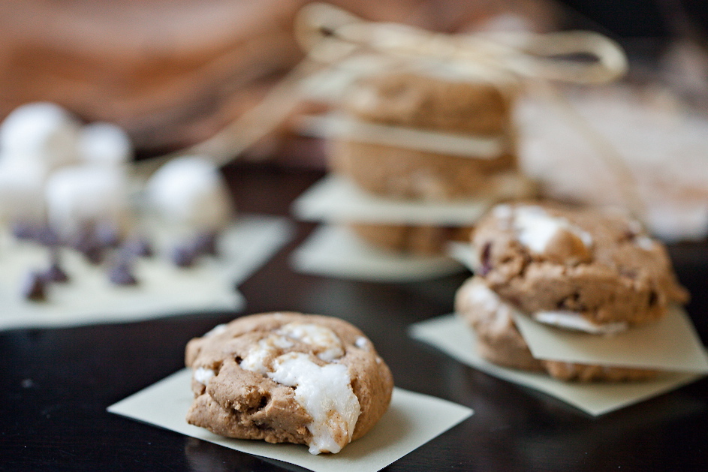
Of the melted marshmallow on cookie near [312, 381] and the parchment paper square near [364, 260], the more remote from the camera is the parchment paper square.
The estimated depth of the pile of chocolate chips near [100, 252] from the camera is 44.6cm.
